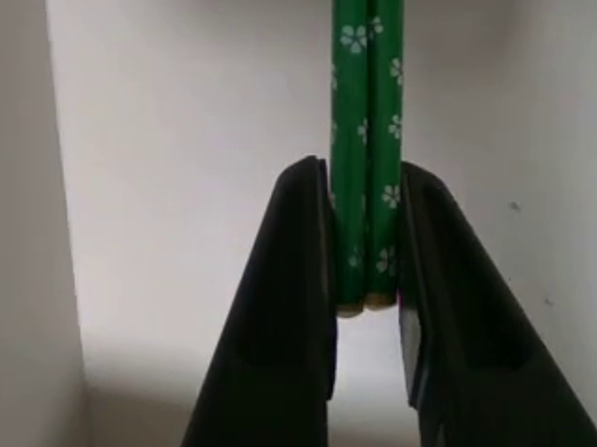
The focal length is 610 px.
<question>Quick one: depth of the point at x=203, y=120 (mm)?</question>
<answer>188</answer>
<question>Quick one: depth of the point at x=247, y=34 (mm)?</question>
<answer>174</answer>
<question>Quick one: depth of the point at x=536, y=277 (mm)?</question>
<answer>191</answer>
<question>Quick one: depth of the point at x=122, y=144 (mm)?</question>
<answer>195</answer>
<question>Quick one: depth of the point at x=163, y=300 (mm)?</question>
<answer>220</answer>
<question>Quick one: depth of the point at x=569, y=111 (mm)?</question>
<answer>166</answer>
